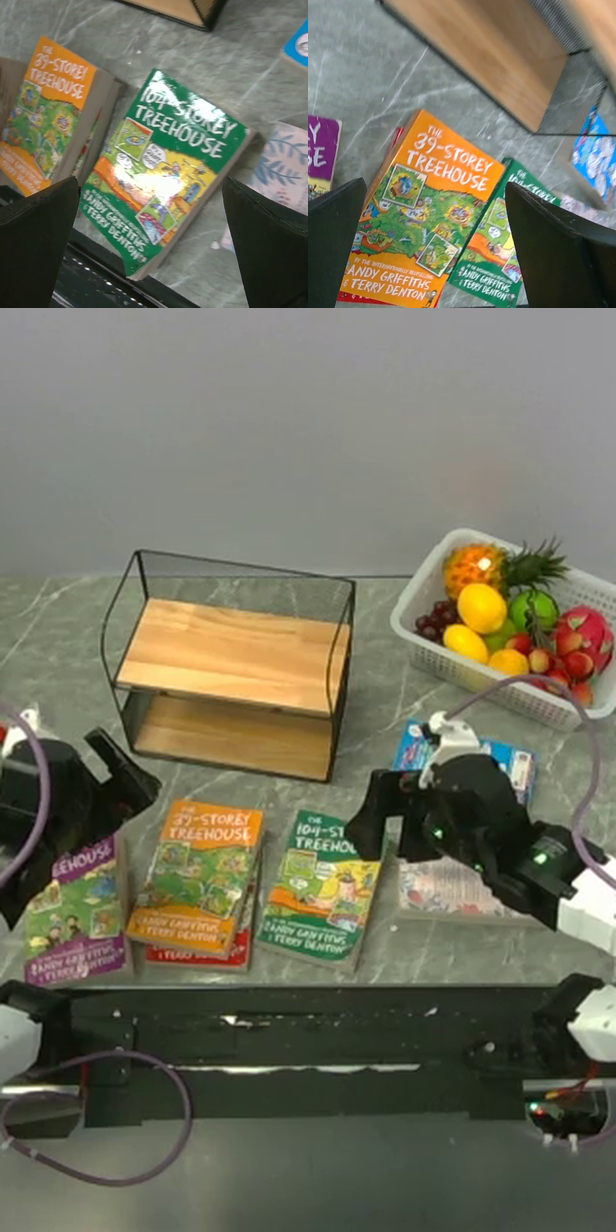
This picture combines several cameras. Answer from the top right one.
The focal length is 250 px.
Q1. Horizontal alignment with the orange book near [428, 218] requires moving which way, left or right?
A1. left

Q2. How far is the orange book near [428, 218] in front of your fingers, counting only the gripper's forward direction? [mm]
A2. 43

